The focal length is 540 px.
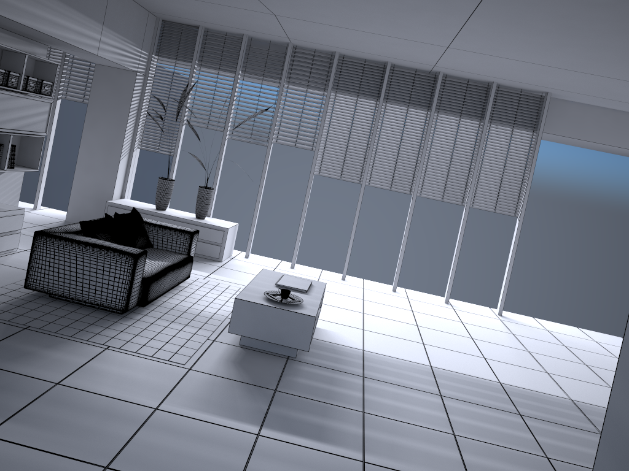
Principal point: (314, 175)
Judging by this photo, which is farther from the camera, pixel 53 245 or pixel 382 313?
pixel 382 313

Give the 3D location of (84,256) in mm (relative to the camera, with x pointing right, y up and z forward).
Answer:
(-1835, -649, 4320)

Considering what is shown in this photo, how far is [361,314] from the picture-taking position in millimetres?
5934

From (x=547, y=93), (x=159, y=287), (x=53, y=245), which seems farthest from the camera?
(x=547, y=93)

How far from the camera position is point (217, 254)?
6.99m

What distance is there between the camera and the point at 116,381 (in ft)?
10.9

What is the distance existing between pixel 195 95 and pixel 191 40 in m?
0.78

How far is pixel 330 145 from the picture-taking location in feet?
24.8

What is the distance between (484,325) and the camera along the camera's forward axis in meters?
6.55

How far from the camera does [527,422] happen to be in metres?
3.97

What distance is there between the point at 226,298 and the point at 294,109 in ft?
10.2

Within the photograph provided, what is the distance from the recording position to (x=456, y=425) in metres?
3.68

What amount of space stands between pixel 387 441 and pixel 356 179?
4.53 meters

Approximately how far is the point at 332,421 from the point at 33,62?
5.10m

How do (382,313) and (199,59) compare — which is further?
(199,59)

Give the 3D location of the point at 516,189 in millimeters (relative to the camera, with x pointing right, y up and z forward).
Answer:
(2742, -196, 7334)

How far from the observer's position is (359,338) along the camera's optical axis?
5101 mm

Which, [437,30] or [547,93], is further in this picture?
[547,93]

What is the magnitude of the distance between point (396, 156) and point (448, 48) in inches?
75.3

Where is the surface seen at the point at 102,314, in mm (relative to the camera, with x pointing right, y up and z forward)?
(-1701, -1120, 4339)

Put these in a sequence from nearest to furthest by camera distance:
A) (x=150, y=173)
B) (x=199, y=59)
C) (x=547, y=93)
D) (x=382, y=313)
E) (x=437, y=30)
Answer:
(x=437, y=30) → (x=382, y=313) → (x=547, y=93) → (x=199, y=59) → (x=150, y=173)

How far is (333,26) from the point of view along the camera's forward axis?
19.8 ft

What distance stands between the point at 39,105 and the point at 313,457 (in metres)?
4.79
